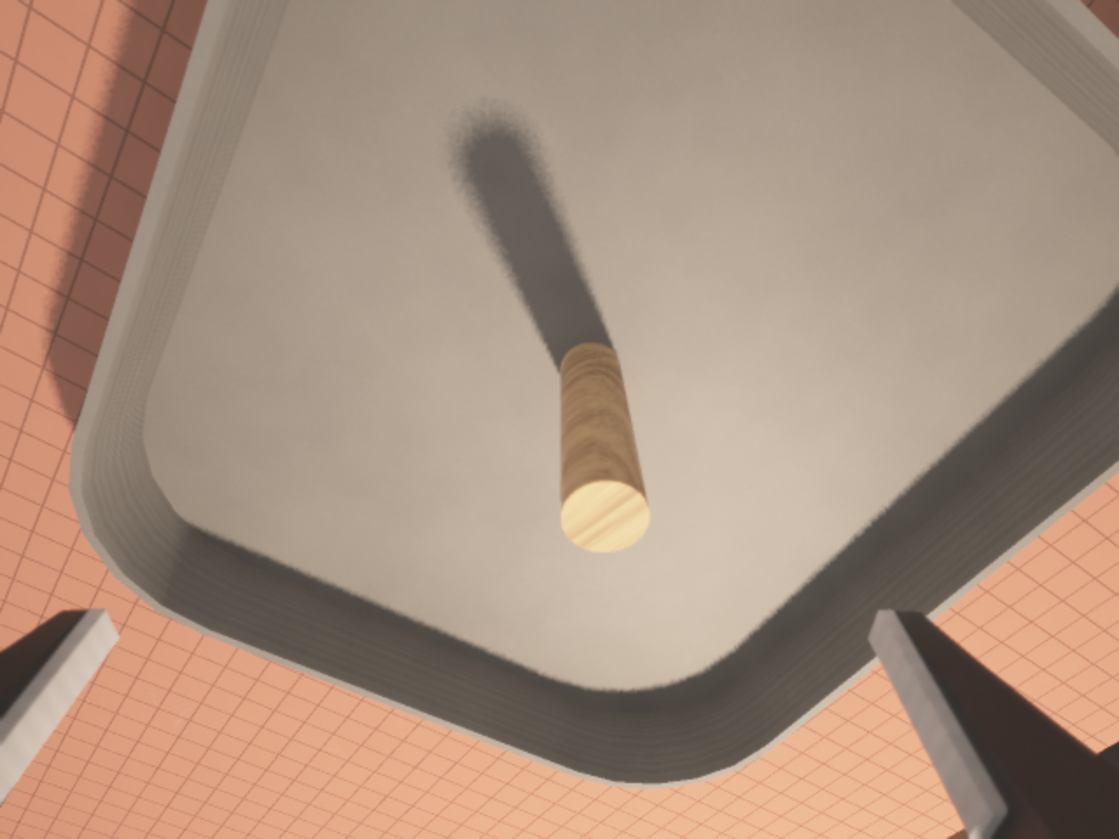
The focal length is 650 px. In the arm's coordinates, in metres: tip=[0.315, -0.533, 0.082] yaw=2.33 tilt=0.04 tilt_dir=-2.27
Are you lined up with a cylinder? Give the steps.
Cylinder: pixel (598, 453)
Where the gripper would land: (529, 315)
Error right in the image: about 0.018 m
Error up in the image: about -0.009 m
Image right, in the arm's axes = (cos(yaw), sin(yaw)) = (cos(2.33), sin(2.33)) = (-0.688, 0.725)
Image up, in the arm's axes = (-sin(yaw), cos(yaw)) = (-0.725, -0.688)
Move = error right * image right + error up * image up = 0.018 * (-0.688, 0.725) + (-0.009) * (-0.725, -0.688) = (-0.006, 0.019) m
Goal = tip + move = (0.315, -0.533) + (-0.006, 0.019) = (0.309, -0.514) m
Length of the move = sqrt((-0.006)^2 + 0.019^2) = 0.01992 m
Lined up (within 0.02 m)? 0.01992 < 0.02, so yes
